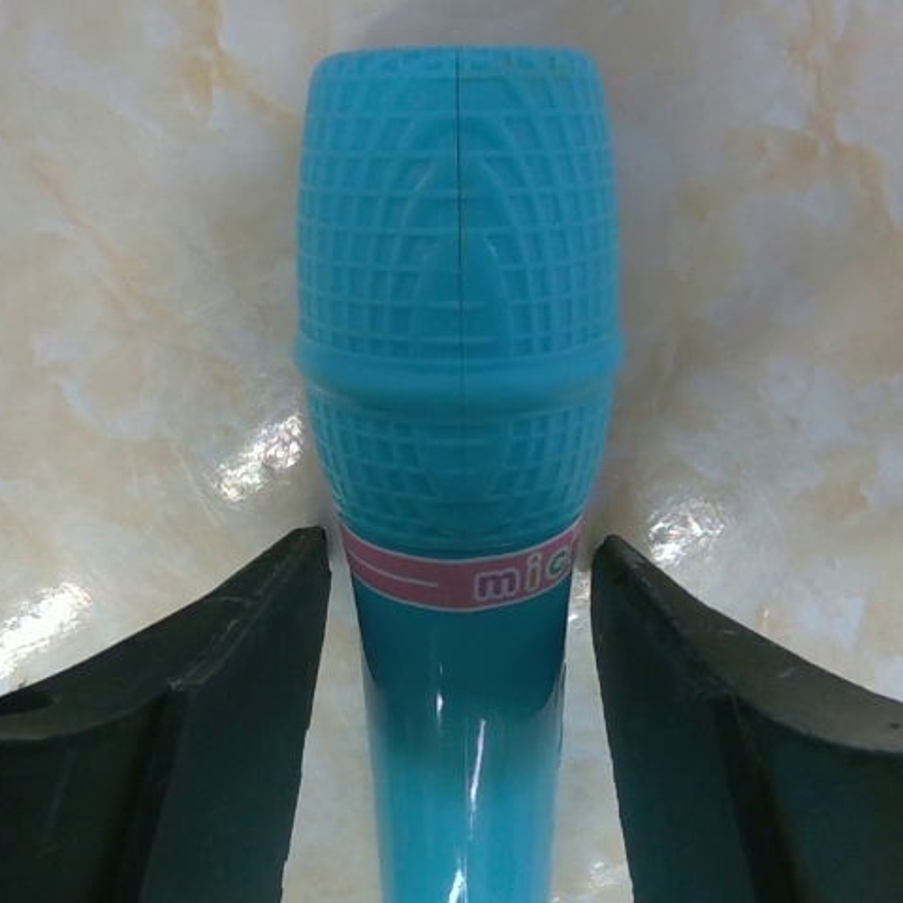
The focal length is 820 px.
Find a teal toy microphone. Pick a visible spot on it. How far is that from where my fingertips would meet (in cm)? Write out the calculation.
Where the fingertips would meet: pixel (451, 557), depth ≈ 14.9 cm
Teal toy microphone: pixel (458, 352), depth ≈ 9.7 cm
Forward = object depth - fingertip depth = 9.7 - 14.9 = -5.2 cm
Right of the fingertips ≈ 0.1 cm
Down from the fingertips ≈ -3.1 cm
Total distance = √(forward² + right² + down²) = √((-5.2)² + 0.1² + (-3.1)²) = 6.1 cm
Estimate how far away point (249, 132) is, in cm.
12.8
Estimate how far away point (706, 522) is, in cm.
14.8
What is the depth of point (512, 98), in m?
0.09
